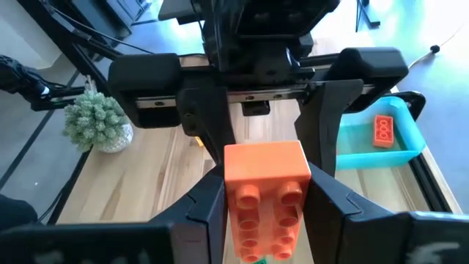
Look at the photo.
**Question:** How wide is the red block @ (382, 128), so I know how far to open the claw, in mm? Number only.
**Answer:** 36

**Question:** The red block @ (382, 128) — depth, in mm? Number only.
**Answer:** 473

